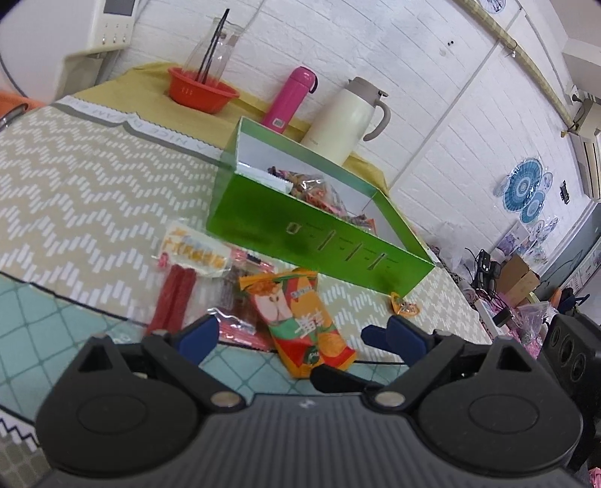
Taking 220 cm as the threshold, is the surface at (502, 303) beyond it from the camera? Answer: no
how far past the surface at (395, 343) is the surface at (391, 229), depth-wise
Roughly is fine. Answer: approximately 31 cm
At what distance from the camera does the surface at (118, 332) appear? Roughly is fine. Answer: approximately 13 cm
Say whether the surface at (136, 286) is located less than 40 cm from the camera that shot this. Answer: yes
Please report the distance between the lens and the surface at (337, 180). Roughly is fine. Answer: approximately 47 cm
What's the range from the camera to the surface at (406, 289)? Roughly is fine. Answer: approximately 36 cm
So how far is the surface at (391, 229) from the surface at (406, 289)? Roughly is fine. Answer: approximately 12 cm
